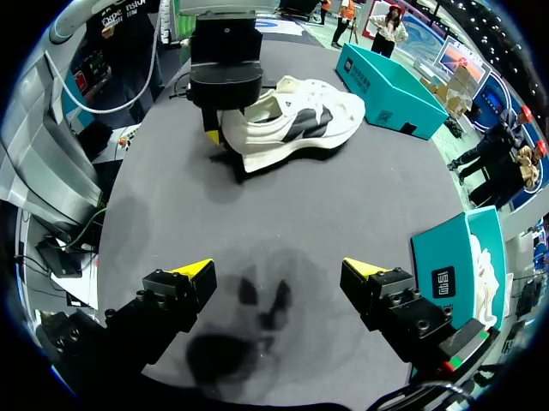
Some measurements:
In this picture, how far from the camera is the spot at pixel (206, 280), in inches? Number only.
3.8

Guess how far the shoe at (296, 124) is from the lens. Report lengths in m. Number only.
0.270

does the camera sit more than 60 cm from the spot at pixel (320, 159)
no

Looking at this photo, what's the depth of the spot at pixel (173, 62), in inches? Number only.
78.7

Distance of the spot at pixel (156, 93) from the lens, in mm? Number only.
1095

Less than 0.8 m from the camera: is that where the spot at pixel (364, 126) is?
yes

